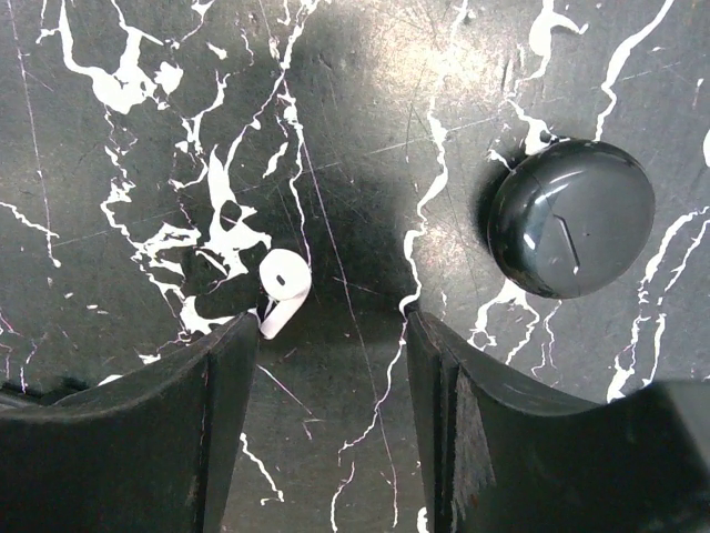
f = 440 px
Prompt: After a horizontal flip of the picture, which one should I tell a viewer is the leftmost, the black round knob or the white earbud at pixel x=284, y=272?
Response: the black round knob

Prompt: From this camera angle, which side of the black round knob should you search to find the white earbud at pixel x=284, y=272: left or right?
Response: left

